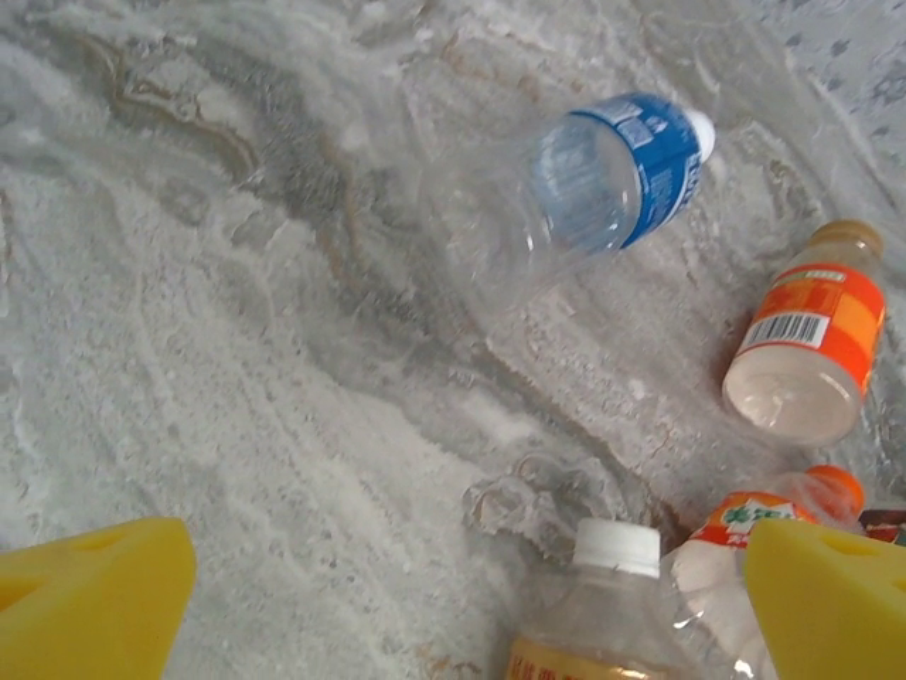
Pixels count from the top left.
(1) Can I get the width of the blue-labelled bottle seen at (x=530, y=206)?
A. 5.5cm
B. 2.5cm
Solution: A.
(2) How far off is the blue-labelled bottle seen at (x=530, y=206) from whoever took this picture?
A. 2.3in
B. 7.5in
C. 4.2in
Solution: B.
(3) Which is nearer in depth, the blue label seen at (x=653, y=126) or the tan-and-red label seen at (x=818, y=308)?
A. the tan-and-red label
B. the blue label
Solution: B.
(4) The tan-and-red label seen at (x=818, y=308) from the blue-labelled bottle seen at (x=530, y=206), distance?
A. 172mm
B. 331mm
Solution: A.
